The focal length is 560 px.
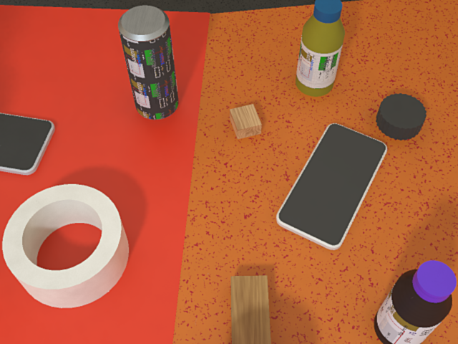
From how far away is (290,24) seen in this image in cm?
76.5

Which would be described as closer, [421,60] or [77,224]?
[77,224]

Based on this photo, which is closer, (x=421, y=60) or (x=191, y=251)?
(x=191, y=251)

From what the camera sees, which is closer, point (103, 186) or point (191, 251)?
point (191, 251)

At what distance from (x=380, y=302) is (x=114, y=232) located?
0.268 m

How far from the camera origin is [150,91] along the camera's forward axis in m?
0.625

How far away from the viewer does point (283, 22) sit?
767 millimetres

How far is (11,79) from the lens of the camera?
0.709m

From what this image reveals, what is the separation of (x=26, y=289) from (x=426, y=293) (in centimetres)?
36.5

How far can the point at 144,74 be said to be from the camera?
23.74 inches

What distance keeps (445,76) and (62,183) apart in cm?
49.0

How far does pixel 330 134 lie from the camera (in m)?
0.649

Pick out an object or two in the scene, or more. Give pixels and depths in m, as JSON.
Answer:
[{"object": "phone", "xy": [332, 186], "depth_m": 0.610}]

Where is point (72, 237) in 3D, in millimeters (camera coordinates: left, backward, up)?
(164, -585, -69)

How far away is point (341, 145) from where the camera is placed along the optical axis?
64.1 centimetres

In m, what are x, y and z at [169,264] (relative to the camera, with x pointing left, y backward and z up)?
(0.061, -0.567, -0.094)

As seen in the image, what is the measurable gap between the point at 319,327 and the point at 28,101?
0.439 meters

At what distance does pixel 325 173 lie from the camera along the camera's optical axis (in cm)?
61.9
